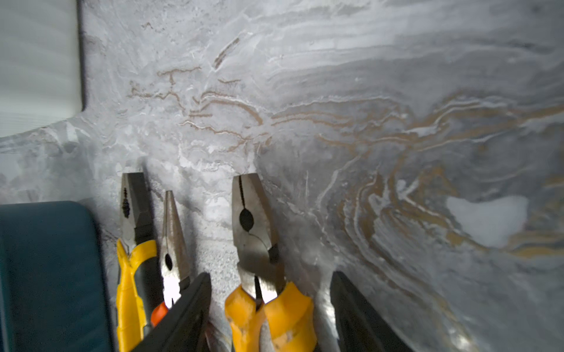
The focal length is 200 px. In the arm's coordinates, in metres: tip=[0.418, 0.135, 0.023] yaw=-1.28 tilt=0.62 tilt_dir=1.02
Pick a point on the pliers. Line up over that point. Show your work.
Pliers: pixel (269, 298)
Spot straight below the gripper: (274, 284)
Offset right in the image: about -0.002 m
Offset up in the image: about -0.006 m
Image right, in the arm's axes = (cos(yaw), sin(yaw)) = (cos(-1.28), sin(-1.28)) = (0.287, -0.958)
Image up, in the arm's axes = (-sin(yaw), cos(yaw)) = (0.958, 0.287)
Move = offset right * image right + offset up * image up = -0.002 * (0.287, -0.958) + (-0.006) * (0.958, 0.287) = (-0.006, 0.000) m
New position = tip + move = (0.418, 0.135) + (-0.006, 0.000) = (0.412, 0.135) m
Distance to move = sqrt((-0.006)^2 + 0.000^2) = 0.006 m
Lined up already (within 0.02 m)? 0.006 < 0.02, so yes
